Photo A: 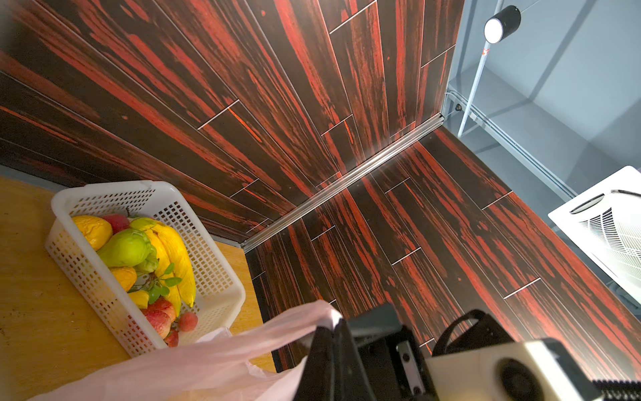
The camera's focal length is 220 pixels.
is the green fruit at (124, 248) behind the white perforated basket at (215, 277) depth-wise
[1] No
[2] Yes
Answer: 1
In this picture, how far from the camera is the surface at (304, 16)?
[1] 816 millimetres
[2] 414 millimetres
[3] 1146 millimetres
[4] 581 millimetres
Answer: 2
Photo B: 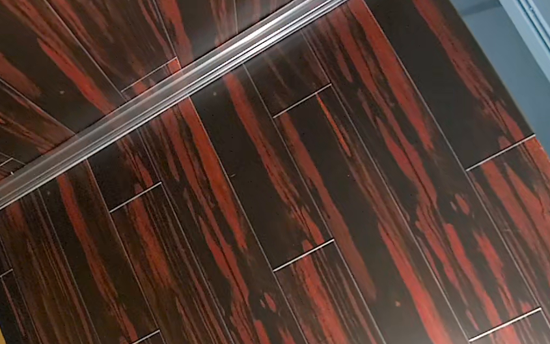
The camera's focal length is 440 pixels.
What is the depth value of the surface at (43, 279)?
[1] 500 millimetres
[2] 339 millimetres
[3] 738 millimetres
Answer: 3
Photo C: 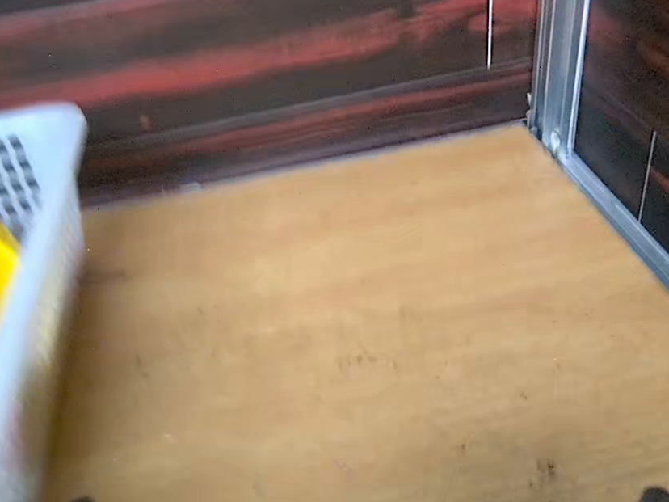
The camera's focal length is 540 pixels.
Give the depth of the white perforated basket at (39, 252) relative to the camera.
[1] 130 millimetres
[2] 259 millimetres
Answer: 2
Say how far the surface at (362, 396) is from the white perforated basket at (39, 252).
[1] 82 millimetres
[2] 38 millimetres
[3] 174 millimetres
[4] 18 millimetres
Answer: 3
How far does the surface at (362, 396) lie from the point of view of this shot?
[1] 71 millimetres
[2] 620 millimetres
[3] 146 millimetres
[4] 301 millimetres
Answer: 4
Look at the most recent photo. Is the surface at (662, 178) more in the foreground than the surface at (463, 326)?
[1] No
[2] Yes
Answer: 1
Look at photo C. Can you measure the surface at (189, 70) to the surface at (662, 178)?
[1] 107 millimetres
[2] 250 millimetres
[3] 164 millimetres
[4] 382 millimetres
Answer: 4
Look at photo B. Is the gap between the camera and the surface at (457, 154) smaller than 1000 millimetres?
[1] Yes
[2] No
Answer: 1
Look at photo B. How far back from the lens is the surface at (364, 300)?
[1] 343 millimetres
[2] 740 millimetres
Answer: 2
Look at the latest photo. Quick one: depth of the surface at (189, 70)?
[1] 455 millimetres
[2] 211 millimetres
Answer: 1
